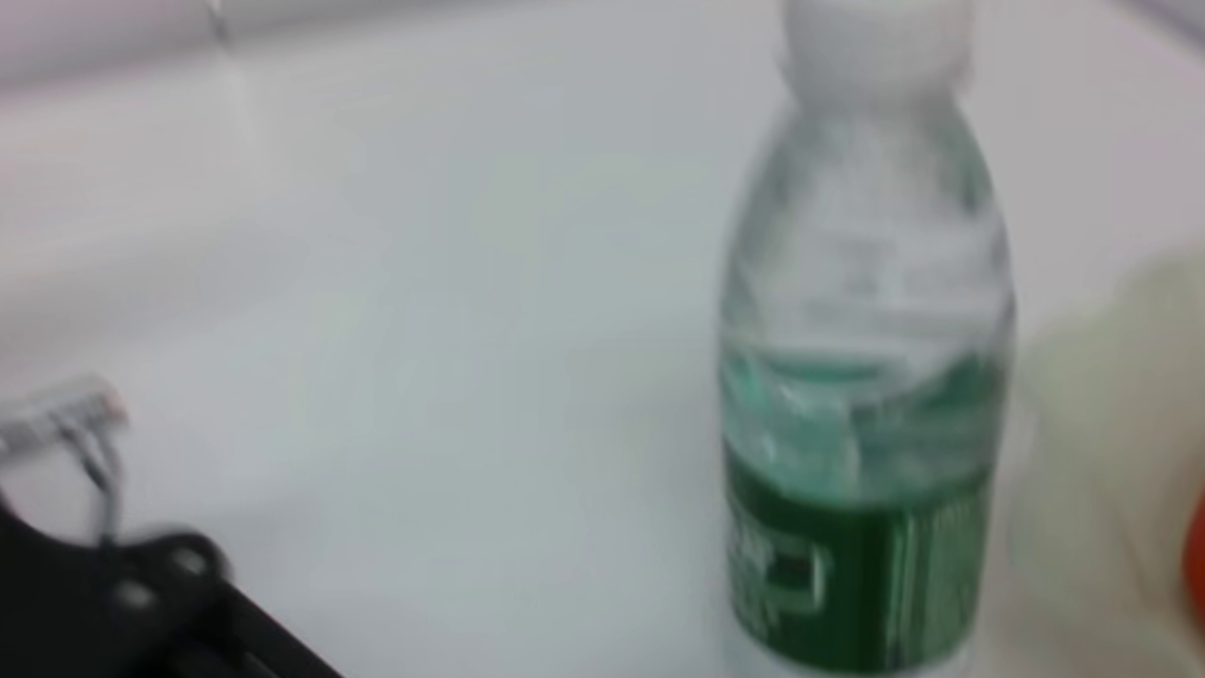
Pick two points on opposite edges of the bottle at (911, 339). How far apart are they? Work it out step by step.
Actual size ≈ 5.6 cm
Edge pixels: (720, 333), (1014, 343)
Apparent size = √((1014 − 720)² + (343 − 333)²) = 294 px
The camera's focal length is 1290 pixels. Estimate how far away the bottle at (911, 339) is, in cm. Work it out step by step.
Depth = focal length × actual size ÷ apparent size = 1290 × 5.6 ÷ 294 = 24.6 cm
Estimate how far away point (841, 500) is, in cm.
26.0
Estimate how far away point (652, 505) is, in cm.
38.5
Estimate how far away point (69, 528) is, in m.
0.401
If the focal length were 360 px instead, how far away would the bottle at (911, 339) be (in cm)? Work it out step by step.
Depth = focal length × actual size ÷ apparent size = 360 × 5.6 ÷ 294 = 6.9 cm
